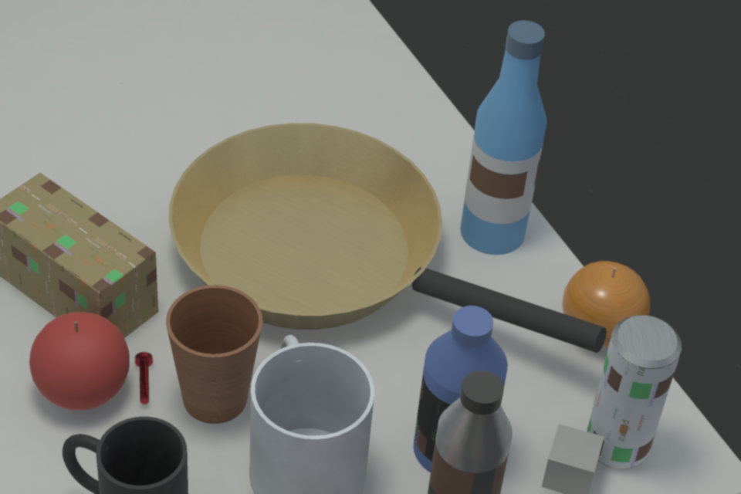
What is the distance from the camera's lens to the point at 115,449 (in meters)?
1.19

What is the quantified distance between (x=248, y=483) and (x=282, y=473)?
2.77 inches

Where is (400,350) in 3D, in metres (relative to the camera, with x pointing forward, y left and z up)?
(1.364, -0.025, -0.088)

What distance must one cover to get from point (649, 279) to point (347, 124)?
85.1 centimetres

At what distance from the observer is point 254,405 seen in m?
1.18

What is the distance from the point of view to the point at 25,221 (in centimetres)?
133.6

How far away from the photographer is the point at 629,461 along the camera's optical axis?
1279 mm

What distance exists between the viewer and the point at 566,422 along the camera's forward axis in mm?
1321

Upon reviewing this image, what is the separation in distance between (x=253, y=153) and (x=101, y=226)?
19.9 centimetres

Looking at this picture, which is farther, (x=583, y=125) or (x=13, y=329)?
(x=583, y=125)

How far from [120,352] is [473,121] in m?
1.31

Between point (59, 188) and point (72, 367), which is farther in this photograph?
point (59, 188)

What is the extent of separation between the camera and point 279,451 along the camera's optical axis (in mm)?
1181

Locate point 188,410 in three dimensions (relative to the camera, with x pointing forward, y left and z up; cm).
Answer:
(129.7, 14.7, -13.2)

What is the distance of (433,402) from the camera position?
48.01 inches

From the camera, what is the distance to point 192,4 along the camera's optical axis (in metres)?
1.68

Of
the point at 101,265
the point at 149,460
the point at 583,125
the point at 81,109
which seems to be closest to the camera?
the point at 149,460
